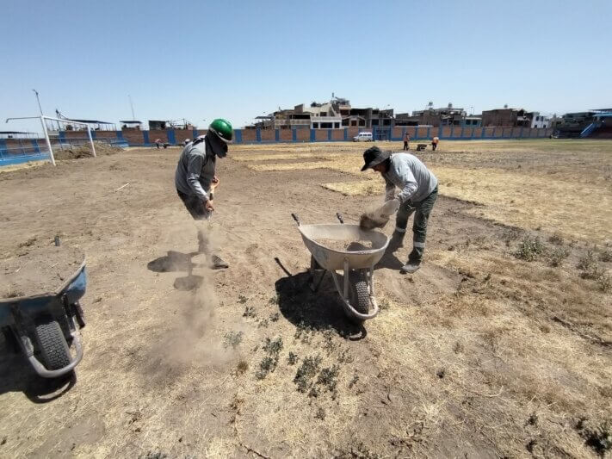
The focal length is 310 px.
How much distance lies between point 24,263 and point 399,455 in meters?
3.61

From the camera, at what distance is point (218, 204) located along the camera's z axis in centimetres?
888

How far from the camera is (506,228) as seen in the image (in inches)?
259

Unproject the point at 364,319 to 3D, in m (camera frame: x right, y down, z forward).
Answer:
(0.59, 0.91, 3.12)

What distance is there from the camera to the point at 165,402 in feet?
8.06

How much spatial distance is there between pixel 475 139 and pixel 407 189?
231 ft

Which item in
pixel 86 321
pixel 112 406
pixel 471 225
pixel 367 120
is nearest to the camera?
pixel 112 406

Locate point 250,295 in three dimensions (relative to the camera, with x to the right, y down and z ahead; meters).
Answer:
(-0.72, 0.86, 4.02)

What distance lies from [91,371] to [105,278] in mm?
1989

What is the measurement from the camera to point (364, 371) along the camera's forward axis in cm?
276

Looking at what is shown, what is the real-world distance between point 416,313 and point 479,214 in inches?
205

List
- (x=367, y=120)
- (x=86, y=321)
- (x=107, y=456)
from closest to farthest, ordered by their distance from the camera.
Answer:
(x=107, y=456)
(x=86, y=321)
(x=367, y=120)

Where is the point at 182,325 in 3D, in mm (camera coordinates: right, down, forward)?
(-1359, 1048, 3414)

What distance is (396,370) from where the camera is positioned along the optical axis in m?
2.77

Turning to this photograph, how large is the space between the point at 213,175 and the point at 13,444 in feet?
10.9

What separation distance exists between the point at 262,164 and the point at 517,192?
1396 cm

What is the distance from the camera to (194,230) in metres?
6.43

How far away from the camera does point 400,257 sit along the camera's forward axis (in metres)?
5.16

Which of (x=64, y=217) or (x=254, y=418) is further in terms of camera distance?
(x=64, y=217)

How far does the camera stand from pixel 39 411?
7.82 ft

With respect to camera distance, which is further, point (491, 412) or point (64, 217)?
point (64, 217)

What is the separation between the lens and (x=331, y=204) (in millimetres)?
8836

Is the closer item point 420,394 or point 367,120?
point 420,394
